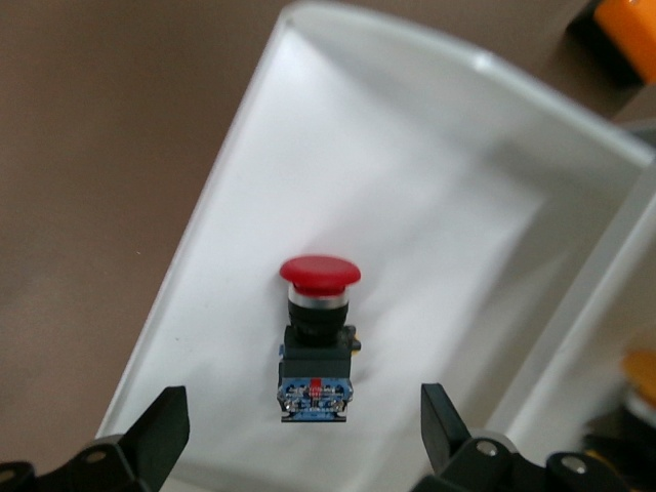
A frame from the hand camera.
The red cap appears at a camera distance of eight inches.
